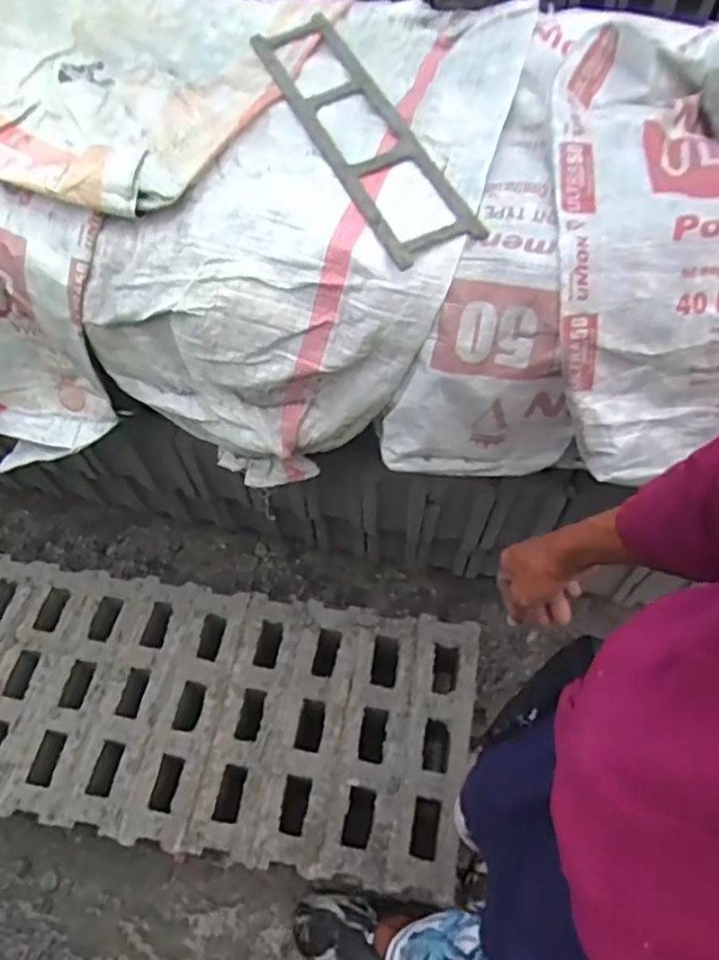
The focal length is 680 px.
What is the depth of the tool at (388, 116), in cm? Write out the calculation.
Edges: (287, 30), (441, 245)
True size across the line of sight ≈ 26.2 cm
Size in the image = √((441 − 287)² + (245 − 30)²) = 264 px
Depth = focal length × true size ÷ size in the image = 680 × 26.2 ÷ 264 = 67.5 cm
